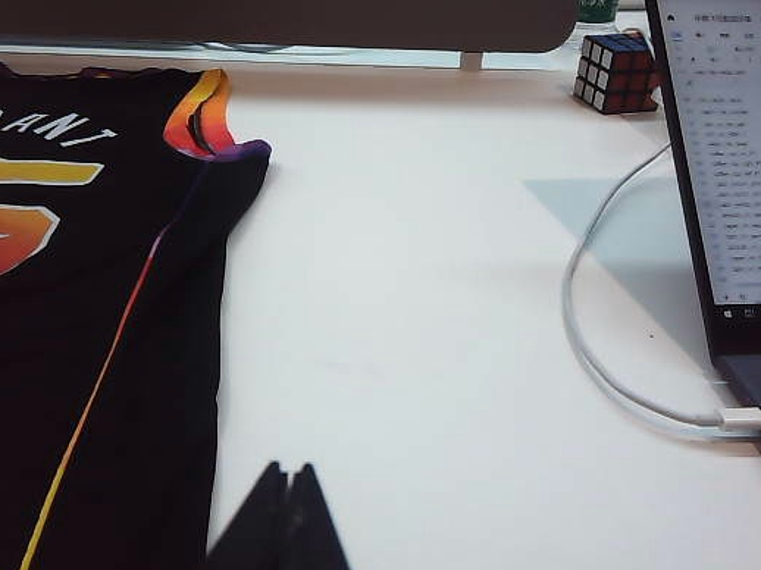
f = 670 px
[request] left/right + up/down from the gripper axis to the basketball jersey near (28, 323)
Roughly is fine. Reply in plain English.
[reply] To line the gripper up with the basketball jersey near (28, 323) in its own frame, it should move 6 inches left and 5 inches down.
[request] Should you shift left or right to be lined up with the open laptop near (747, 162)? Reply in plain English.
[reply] Aligning the TCP with the open laptop near (747, 162) requires a shift to the right.
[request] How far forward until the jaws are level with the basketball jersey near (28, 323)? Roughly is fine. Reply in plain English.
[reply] The fingertips would draw level with the basketball jersey near (28, 323) after a forward move of 8 inches.
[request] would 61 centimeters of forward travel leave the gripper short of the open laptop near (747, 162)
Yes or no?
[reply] no
